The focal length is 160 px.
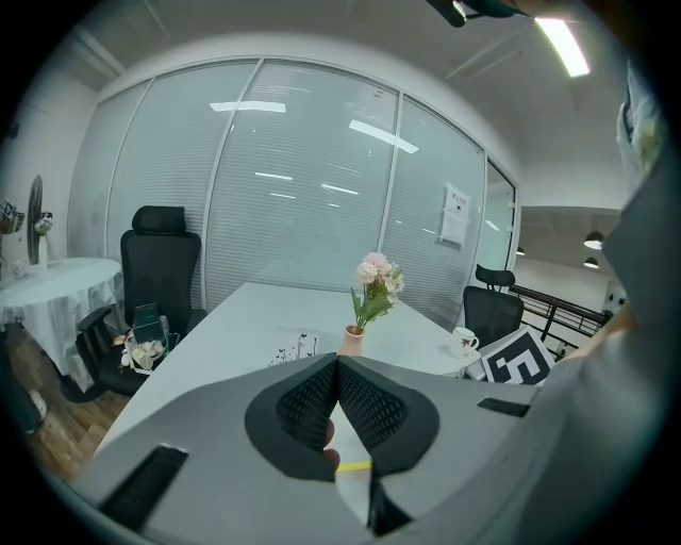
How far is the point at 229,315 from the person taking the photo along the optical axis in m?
0.50

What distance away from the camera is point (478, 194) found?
1.21 meters

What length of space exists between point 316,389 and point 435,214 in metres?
1.40

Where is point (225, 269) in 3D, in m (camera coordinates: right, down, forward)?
(-0.708, -0.015, 0.861)

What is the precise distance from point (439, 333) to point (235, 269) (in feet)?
3.77

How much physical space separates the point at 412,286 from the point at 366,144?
42.83 inches

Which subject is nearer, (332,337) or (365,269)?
(365,269)

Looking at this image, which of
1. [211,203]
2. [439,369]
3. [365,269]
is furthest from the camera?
[211,203]

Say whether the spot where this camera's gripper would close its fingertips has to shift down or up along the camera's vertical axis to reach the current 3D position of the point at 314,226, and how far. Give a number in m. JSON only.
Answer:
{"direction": "up", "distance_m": 0.331}

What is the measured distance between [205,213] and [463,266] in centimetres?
207.2

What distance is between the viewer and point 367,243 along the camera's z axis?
1.03m

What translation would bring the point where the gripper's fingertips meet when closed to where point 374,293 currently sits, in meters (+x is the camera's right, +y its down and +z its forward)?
(0.060, -0.010, 0.212)

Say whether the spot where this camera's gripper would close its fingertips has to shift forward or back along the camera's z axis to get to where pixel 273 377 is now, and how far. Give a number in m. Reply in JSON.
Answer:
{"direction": "back", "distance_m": 0.044}

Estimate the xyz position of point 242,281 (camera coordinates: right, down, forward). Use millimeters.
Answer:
(-608, 57, 899)

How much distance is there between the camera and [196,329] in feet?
1.23

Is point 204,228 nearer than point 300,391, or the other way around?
point 300,391

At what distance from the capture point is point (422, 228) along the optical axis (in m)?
1.12

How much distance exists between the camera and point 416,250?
3.756 ft

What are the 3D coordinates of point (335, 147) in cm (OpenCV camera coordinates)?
(-3.2, -78.4, 85.8)

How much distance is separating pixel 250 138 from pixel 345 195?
69.5cm

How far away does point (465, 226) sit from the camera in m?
1.22

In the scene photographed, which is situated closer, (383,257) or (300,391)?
(300,391)

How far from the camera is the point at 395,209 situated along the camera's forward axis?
3.401 ft

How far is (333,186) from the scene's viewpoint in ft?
2.99

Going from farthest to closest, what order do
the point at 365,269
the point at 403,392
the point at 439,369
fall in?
the point at 439,369 > the point at 365,269 > the point at 403,392

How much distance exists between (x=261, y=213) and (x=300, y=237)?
0.901ft

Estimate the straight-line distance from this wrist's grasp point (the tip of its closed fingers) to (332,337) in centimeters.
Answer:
43.5
